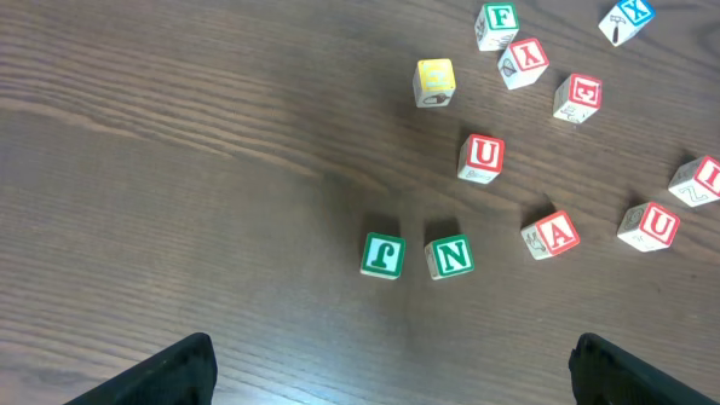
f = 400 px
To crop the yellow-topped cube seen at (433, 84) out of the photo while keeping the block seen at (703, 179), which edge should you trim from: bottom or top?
Top
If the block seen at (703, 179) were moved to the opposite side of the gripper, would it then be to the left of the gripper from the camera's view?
Yes
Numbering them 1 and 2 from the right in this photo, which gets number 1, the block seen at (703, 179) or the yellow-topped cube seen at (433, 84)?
The block
